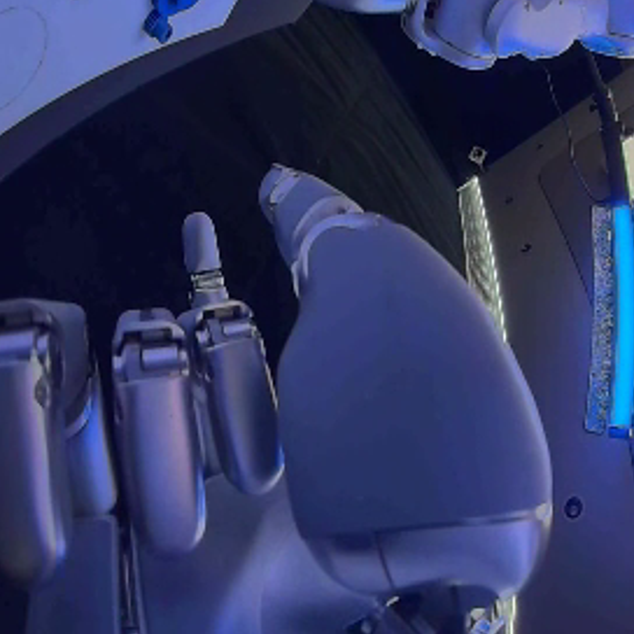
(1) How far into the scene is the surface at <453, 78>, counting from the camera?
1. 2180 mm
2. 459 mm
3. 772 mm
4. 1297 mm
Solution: 1.
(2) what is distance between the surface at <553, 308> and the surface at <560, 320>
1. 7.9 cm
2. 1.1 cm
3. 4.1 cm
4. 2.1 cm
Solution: 1.
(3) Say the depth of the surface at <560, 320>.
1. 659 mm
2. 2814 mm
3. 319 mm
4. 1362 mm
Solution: 4.
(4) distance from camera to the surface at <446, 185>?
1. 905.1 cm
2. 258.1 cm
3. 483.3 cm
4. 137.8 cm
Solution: 2.
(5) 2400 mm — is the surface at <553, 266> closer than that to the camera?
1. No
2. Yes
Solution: 2.
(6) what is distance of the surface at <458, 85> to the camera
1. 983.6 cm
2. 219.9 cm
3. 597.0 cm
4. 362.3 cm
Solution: 2.
